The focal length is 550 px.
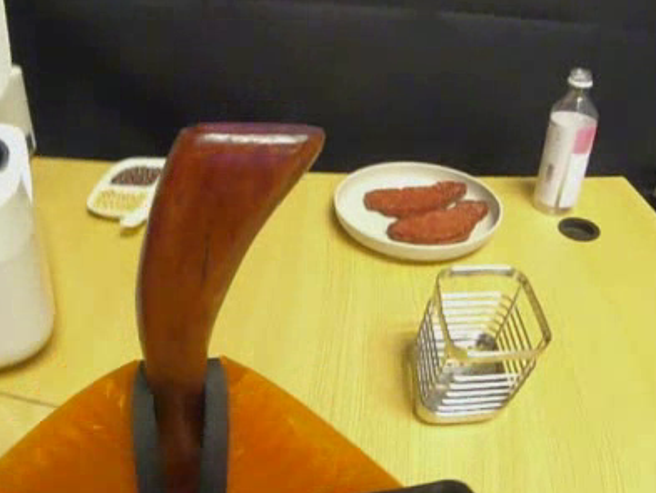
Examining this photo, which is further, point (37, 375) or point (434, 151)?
point (434, 151)

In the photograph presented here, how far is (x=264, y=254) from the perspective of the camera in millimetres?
575

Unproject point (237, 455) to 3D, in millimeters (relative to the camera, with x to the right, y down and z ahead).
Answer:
(-15, 49, 102)

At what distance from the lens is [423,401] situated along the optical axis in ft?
1.24

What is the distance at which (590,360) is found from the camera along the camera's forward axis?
42.9cm

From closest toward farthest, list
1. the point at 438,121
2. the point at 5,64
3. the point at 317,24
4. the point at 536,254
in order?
1. the point at 5,64
2. the point at 536,254
3. the point at 317,24
4. the point at 438,121

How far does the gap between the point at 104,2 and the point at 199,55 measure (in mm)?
179

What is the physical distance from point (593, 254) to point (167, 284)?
57.3 cm

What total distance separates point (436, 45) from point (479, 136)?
18.4 cm

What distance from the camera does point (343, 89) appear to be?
2.589 feet

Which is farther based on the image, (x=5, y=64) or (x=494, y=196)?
(x=494, y=196)

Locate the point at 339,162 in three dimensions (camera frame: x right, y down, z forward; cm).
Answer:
(2.0, -15.1, 86.2)

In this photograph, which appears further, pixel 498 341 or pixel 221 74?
pixel 221 74

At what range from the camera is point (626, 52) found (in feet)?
2.54

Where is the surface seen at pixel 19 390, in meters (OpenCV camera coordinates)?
(-0.231, 0.145, 0.368)

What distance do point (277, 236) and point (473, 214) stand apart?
9.02 inches

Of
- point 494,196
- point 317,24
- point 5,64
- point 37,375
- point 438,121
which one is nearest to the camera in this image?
point 37,375

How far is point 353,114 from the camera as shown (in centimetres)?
81.4

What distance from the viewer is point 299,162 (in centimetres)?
10.1

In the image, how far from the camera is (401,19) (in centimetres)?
72.8

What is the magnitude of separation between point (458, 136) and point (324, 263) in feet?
1.35

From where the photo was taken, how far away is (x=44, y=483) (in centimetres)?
8.1

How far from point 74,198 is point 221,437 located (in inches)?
25.39
